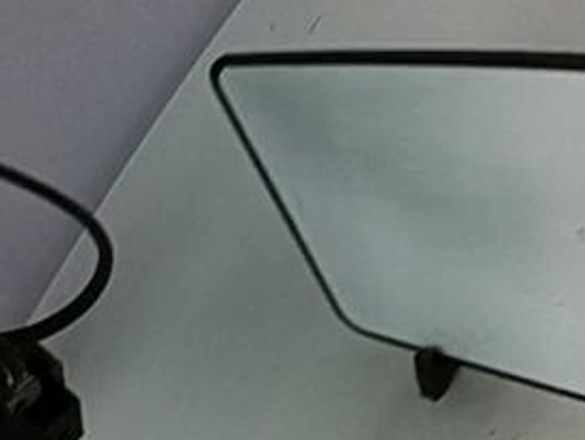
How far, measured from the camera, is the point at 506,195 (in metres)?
0.305

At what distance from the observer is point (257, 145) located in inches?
15.56

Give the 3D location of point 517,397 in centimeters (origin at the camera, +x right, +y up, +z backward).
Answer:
(13.2, -10.4, -41.6)

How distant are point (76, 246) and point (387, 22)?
1.347 ft

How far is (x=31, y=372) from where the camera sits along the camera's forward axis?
239 mm

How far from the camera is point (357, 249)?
1.350 ft

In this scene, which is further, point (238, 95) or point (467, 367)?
point (467, 367)

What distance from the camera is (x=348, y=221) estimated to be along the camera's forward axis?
39.7 centimetres

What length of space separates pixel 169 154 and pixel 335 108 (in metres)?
0.461

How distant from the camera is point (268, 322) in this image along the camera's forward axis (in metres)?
0.566

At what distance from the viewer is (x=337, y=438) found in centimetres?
47.6

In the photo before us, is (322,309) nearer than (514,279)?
No

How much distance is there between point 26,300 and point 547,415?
59.6cm

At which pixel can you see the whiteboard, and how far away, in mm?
(577, 251), 299 mm

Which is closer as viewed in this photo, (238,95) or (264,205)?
(238,95)

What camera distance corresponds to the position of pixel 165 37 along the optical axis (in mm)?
828

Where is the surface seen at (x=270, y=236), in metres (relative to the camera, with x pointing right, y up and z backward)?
(-0.018, -0.013, -0.614)

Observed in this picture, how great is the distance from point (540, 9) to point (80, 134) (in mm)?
495
